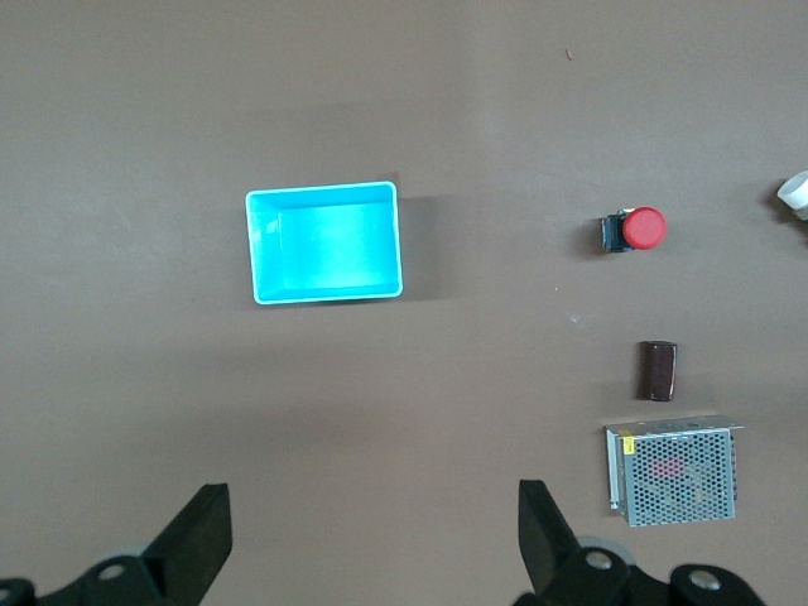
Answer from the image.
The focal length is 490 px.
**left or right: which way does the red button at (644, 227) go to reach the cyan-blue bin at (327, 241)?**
left

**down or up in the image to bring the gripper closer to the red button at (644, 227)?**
up

